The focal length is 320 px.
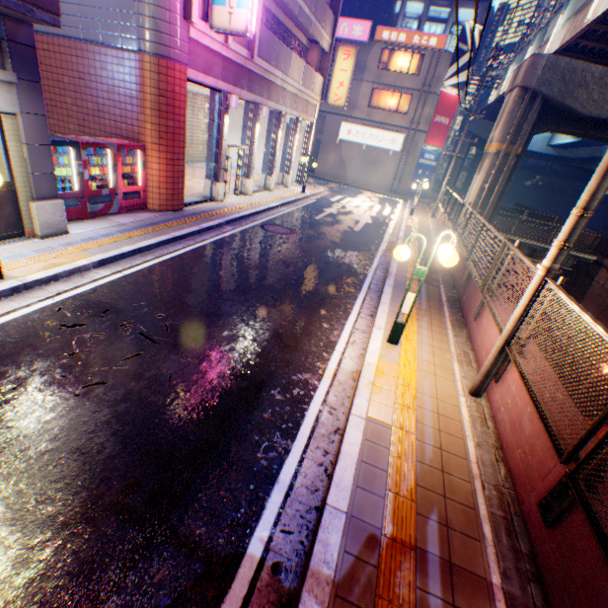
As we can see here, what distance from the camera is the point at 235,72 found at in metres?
12.2

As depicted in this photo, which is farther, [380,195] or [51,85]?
[380,195]

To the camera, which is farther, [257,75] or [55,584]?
[257,75]

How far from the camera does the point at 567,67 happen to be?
15.7m

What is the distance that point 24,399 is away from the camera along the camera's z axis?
395cm

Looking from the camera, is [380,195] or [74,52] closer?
[74,52]

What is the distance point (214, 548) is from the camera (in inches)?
118

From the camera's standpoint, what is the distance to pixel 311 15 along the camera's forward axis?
16.2 m

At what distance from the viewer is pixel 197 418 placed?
4.20 metres

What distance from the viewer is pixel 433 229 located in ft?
60.6

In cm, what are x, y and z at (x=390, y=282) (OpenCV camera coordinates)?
(259, -64, 946)

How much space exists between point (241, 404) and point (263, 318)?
243 centimetres

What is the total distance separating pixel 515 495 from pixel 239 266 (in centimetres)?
747

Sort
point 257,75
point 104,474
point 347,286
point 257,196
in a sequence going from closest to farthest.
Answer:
point 104,474 → point 347,286 → point 257,75 → point 257,196

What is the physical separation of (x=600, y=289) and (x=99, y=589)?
1041 inches

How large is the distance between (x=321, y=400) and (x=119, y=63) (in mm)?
11281

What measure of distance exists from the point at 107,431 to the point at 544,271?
6.00 m

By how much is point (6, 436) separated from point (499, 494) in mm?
5711

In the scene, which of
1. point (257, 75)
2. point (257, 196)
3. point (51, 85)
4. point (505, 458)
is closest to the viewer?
point (505, 458)

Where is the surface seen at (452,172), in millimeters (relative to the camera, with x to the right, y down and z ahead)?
(19685, -17480, 41687)

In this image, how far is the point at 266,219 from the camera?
549 inches

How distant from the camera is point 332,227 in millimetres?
15029

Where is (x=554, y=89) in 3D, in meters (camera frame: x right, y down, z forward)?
(12.86, -11.04, 16.14)
